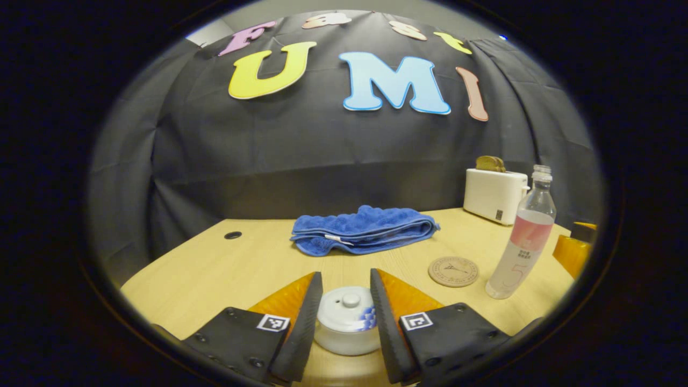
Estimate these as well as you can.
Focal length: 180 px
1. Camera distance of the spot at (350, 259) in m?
approximately 0.315 m
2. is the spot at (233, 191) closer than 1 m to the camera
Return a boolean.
true
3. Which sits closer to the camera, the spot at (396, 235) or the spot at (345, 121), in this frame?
the spot at (396, 235)
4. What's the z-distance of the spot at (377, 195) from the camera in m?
approximately 0.513 m
